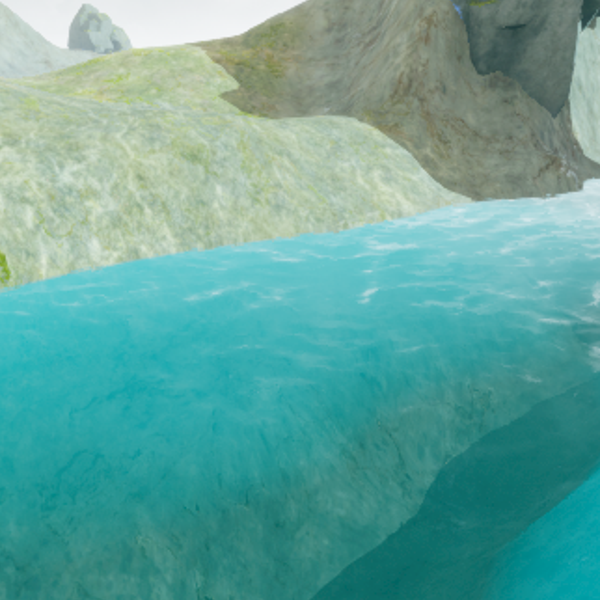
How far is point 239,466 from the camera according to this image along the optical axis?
13.9 m

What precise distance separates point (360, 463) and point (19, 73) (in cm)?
5852

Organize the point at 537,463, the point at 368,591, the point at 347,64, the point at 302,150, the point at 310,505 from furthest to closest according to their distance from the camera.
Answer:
the point at 347,64, the point at 302,150, the point at 537,463, the point at 310,505, the point at 368,591

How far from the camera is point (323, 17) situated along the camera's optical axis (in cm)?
3716

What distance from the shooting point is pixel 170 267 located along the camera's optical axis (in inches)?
715

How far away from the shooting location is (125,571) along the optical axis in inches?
485

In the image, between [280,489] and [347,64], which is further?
[347,64]

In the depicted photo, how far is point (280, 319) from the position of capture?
17870 millimetres

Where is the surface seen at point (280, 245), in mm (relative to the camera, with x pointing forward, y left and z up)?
(20016, 705, 1769)

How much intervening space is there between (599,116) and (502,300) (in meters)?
17.3

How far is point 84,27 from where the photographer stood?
70.8 m

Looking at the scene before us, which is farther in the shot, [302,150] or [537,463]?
[302,150]

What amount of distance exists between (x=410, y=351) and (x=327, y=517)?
648 centimetres

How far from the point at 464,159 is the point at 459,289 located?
362 inches

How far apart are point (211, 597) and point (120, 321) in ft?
25.0

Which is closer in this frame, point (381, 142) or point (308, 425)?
point (308, 425)

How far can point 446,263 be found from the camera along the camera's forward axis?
22.0m

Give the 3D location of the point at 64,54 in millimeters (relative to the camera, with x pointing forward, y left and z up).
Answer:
(66895, 26509, 27179)

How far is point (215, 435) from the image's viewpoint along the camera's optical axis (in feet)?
45.3

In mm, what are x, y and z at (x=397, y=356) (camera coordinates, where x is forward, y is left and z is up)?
(18730, -2995, -1828)

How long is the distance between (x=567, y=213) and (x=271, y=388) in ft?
60.5

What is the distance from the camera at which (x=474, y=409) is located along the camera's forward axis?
19497 millimetres

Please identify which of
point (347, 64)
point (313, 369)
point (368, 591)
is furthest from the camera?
point (347, 64)
